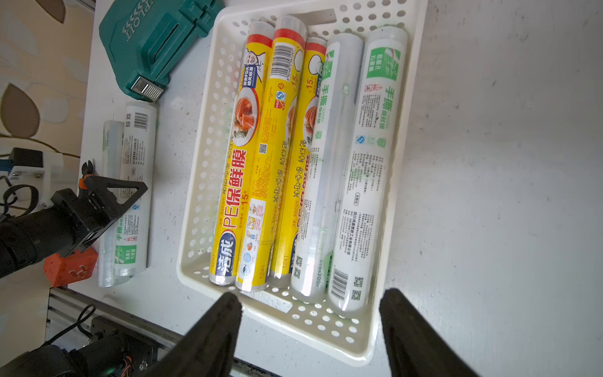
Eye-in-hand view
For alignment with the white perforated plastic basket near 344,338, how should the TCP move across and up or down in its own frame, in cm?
Right: 3.9 cm / down: 13.3 cm

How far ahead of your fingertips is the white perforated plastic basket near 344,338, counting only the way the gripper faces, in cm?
6.2 cm

